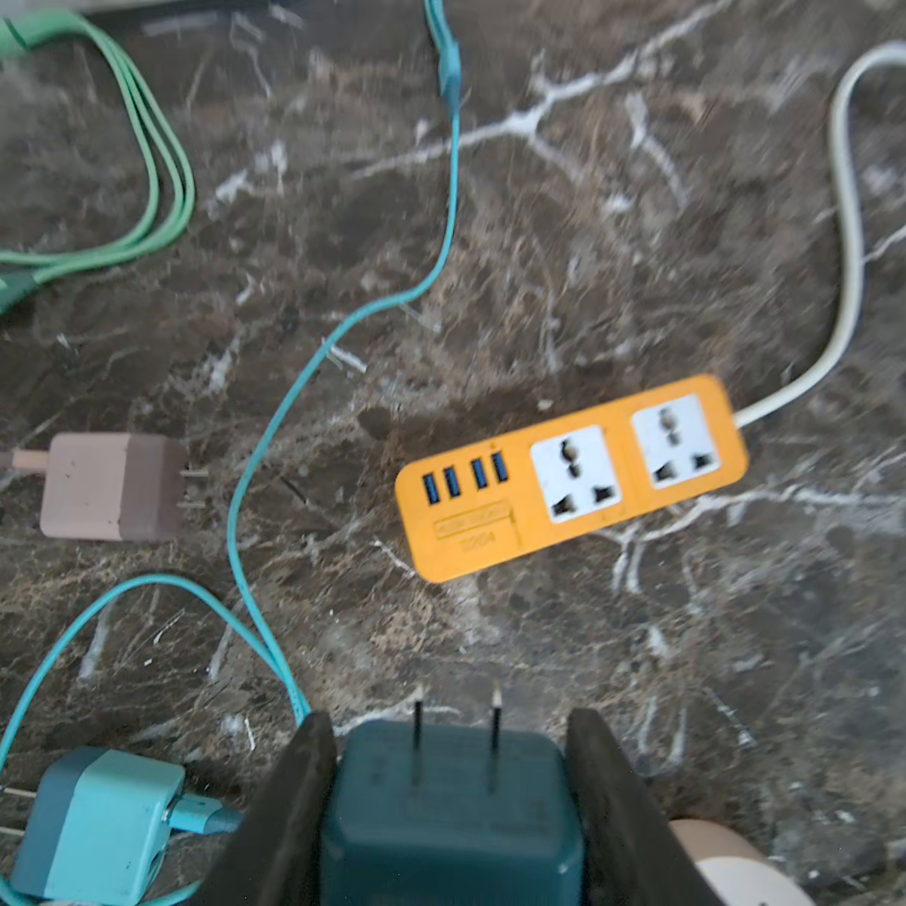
Seen from the camera, which direction should I sweep my arm to get from the teal plug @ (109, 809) over to the orange power strip: right or left?
right

Suppose the gripper picks items starting from the bottom of the frame and working up. Which of the teal plug or the orange power strip does it pick second?
the orange power strip

Would a coin placed midway between the orange power strip and the teal plug be on the right of the teal plug in the photo?
yes

